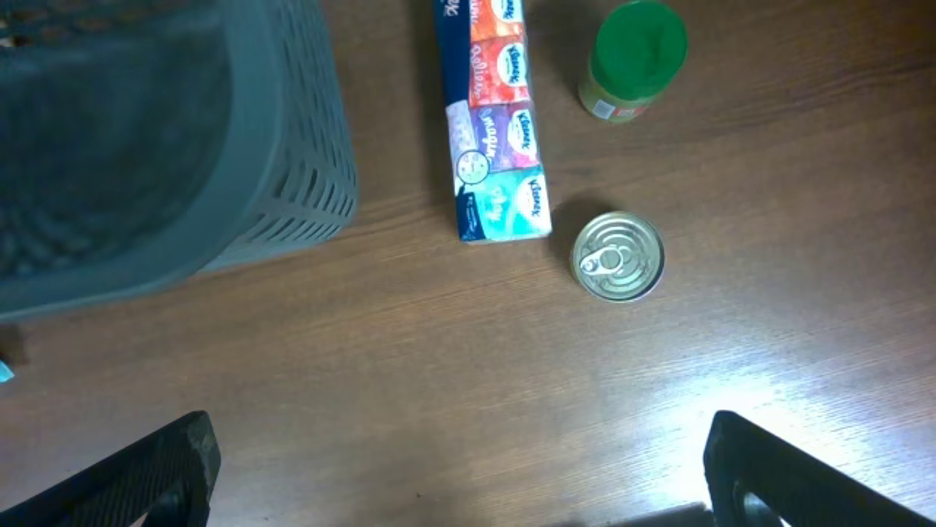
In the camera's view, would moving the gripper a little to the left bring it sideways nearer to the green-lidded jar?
no

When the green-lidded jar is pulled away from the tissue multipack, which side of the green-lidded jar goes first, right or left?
right

